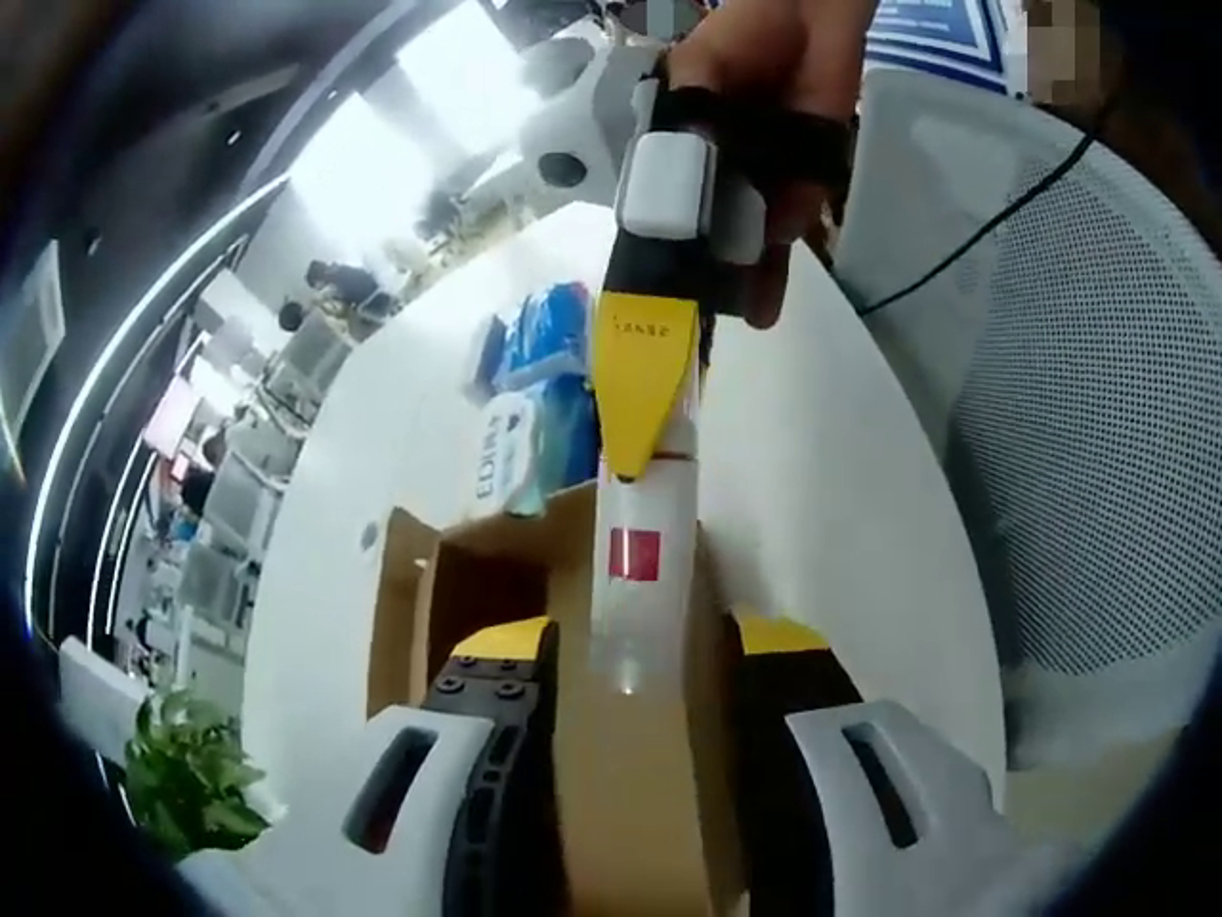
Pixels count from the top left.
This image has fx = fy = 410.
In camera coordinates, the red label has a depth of 111 millimeters.
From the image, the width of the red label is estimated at 14 millimeters.
